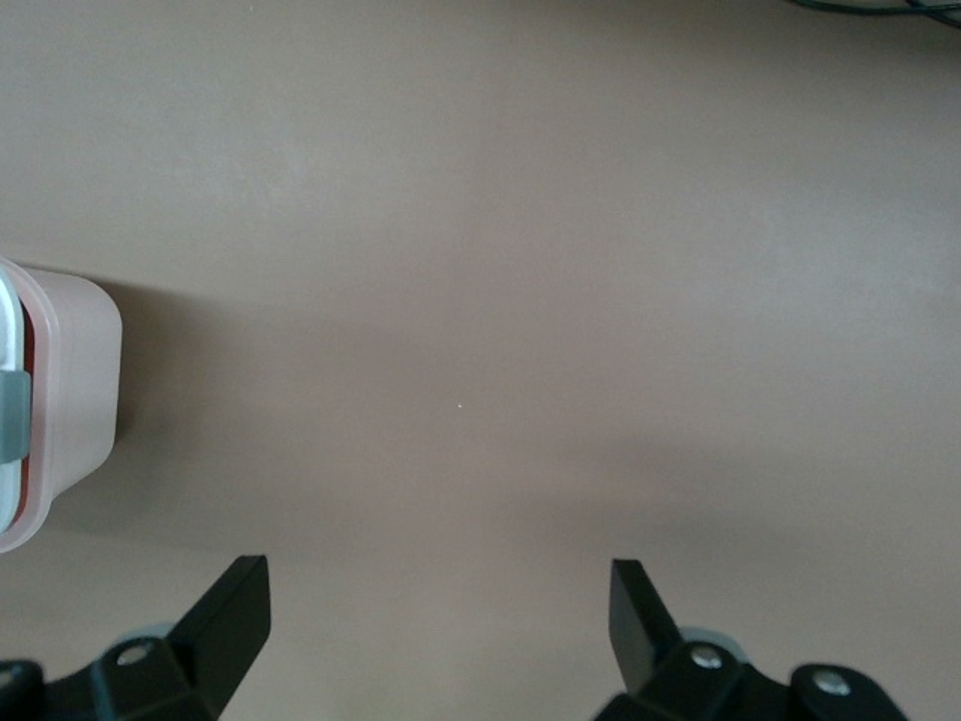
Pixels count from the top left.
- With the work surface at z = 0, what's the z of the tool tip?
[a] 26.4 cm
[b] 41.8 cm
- b
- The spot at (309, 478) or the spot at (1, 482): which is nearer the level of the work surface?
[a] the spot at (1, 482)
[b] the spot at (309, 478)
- b
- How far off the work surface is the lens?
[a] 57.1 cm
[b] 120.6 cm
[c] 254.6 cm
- a
